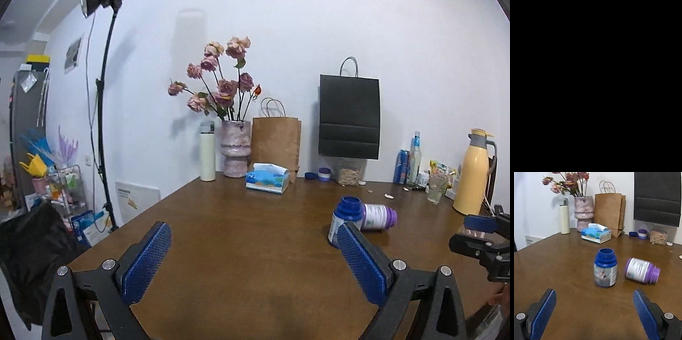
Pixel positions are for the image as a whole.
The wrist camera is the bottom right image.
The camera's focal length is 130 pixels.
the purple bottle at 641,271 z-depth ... 33.8 centimeters
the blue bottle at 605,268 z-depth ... 32.9 centimeters
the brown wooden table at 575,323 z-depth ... 24.7 centimeters
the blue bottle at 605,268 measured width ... 6.2 centimeters
